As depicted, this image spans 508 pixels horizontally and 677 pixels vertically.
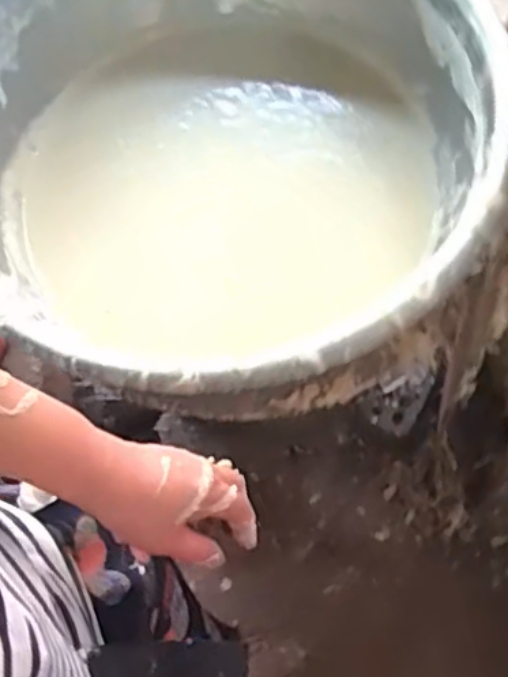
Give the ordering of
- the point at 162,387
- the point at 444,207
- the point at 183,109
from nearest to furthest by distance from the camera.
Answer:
1. the point at 162,387
2. the point at 444,207
3. the point at 183,109

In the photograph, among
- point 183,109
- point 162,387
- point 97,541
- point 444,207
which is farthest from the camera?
point 183,109

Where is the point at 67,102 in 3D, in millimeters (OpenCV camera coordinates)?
(-217, -274, 977)

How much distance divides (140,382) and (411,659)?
82.0cm

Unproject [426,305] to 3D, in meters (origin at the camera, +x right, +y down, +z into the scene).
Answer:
(0.148, -0.028, 0.680)

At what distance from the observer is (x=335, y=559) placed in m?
1.299

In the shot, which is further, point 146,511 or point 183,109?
point 183,109

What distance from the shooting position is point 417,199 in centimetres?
89.1

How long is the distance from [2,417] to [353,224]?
0.578 metres

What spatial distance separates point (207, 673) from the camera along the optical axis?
567 mm

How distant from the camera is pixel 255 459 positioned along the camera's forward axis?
132.5cm

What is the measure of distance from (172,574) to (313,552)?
2.058 ft

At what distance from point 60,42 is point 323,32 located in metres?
0.309

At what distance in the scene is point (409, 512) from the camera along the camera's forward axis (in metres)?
1.315

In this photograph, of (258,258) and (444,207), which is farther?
(258,258)

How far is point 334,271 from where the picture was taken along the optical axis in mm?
937

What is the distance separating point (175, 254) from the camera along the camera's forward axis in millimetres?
982

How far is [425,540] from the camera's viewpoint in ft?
4.264

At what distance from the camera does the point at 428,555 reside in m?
1.291

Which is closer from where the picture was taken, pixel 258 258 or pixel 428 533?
pixel 258 258

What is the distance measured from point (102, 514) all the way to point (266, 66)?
2.429ft

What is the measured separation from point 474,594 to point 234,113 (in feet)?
2.739

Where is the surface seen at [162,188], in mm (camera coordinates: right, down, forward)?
(-108, -177, 979)
